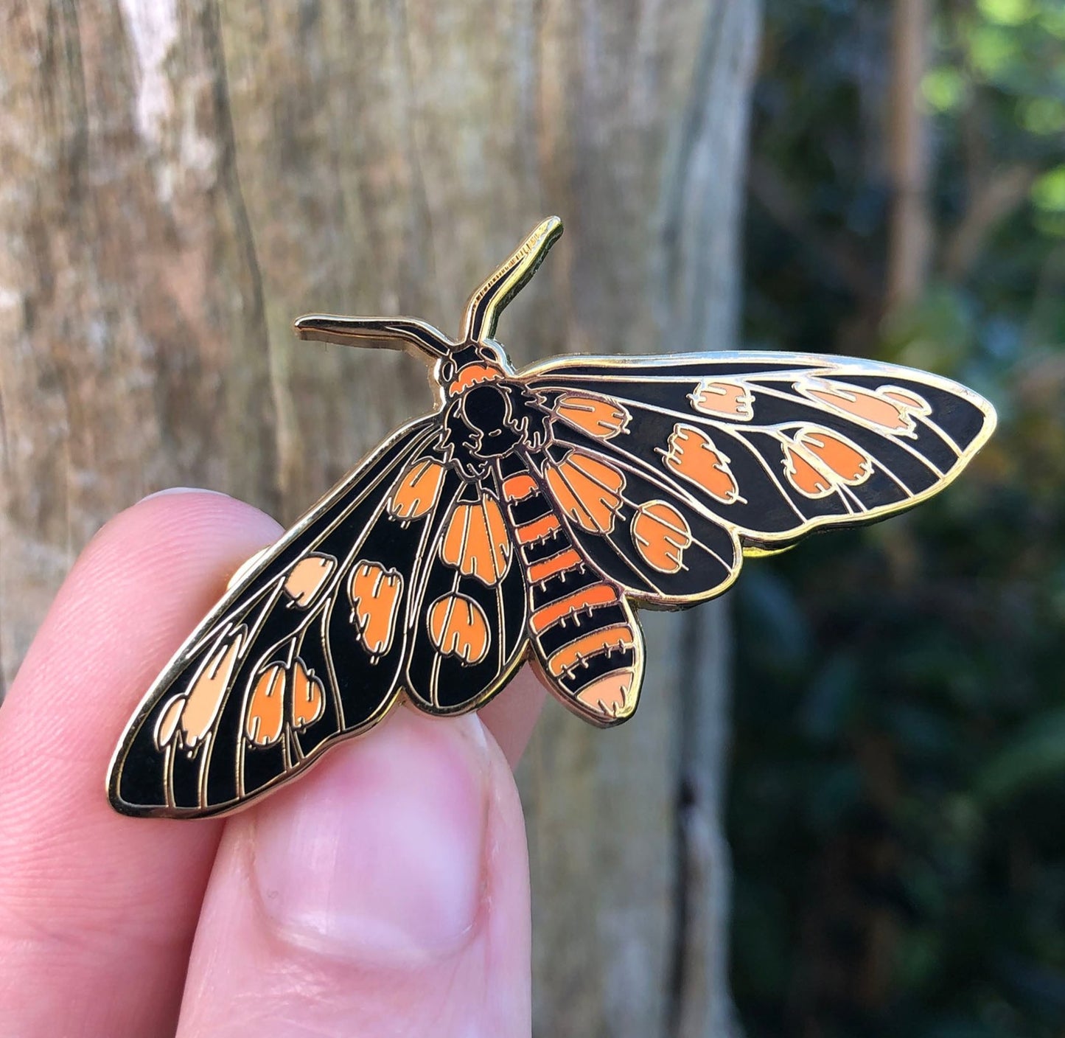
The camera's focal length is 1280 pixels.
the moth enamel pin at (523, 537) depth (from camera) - 0.074 meters
